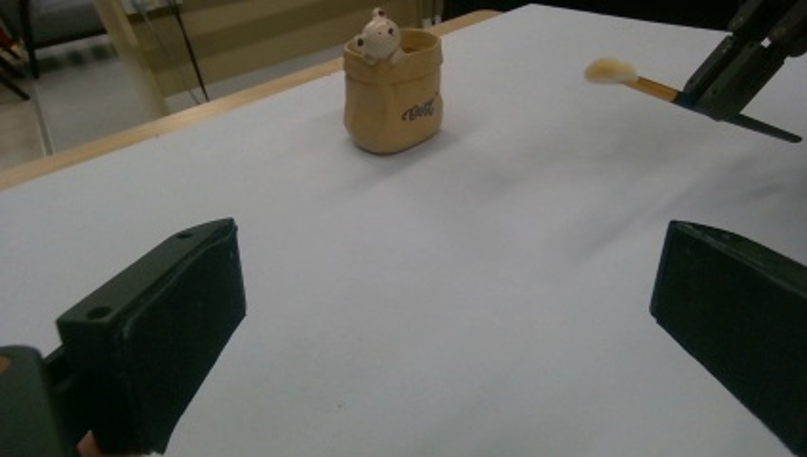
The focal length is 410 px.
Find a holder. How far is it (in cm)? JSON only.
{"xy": [396, 90], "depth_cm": 30.7}
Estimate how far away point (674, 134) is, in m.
0.335
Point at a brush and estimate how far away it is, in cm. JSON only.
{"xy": [629, 79], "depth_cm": 22.6}
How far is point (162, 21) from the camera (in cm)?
131.5
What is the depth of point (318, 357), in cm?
20.3
